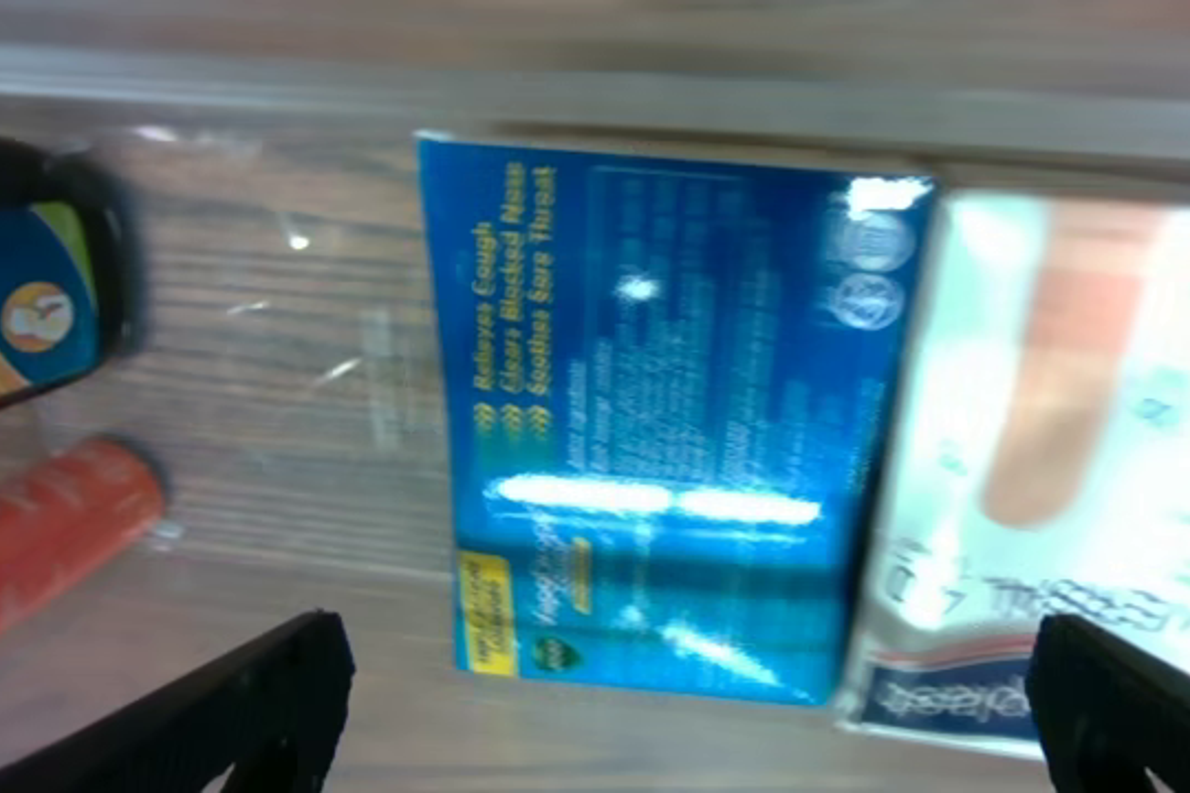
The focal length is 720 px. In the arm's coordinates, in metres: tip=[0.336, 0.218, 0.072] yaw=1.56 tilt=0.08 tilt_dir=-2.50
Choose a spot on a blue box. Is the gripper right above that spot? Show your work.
Blue box: pixel (677, 296)
Going straight down, the gripper lands at: (691, 497)
Error right in the image ~ -0.002 m
Error up in the image ~ 0.039 m
Image right, in the arm's axes = (cos(yaw), sin(yaw)) = (cos(1.56), sin(1.56)) = (0.011, 1.000)
Image up, in the arm's axes = (-sin(yaw), cos(yaw)) = (-1.000, 0.011)
Move = error right * image right + error up * image up = -0.002 * (0.011, 1.000) + 0.039 * (-1.000, 0.011) = (-0.039, -0.002) m
Goal = tip + move = (0.336, 0.218) + (-0.039, -0.002) = (0.297, 0.216) m
Length of the move = sqrt((-0.039)**2 + (-0.002)**2) = 0.039 m
Lined up (within 0.02 m)? 0.039 >= 0.02, so no
